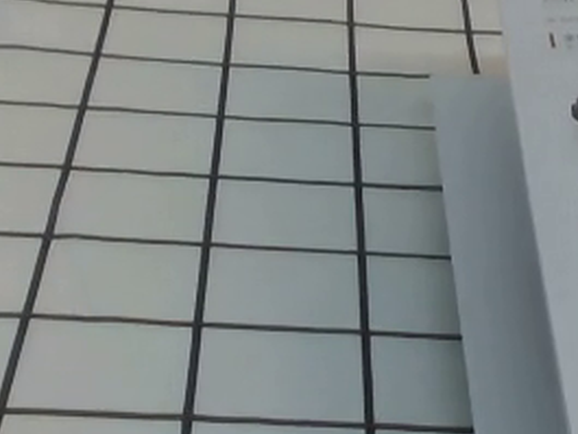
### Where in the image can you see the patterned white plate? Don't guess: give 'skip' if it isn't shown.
skip

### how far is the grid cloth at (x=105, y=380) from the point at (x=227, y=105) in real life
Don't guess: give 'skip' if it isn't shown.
About 15.5cm.

